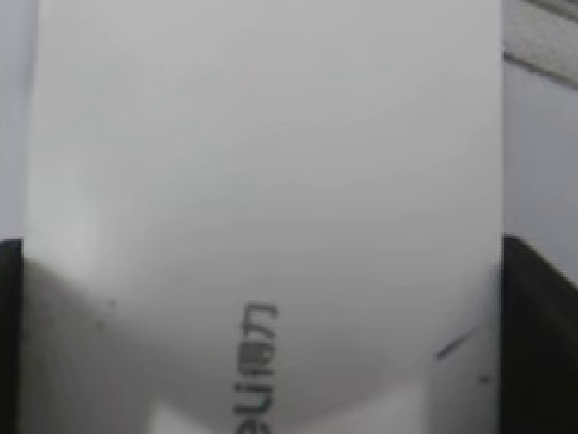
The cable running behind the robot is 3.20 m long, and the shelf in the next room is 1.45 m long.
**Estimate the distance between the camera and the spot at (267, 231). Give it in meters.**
0.107 m.

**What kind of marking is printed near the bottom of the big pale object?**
Dark lettering with Chinese characters

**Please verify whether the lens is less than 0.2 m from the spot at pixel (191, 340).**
Yes.

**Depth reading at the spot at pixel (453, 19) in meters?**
0.108 m.

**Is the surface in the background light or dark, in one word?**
Light

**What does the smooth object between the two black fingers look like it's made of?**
Probably smooth plastic

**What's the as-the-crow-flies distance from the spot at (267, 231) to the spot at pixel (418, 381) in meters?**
0.026 m.

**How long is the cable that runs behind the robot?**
The cable behind the robot is 3.20 m long.

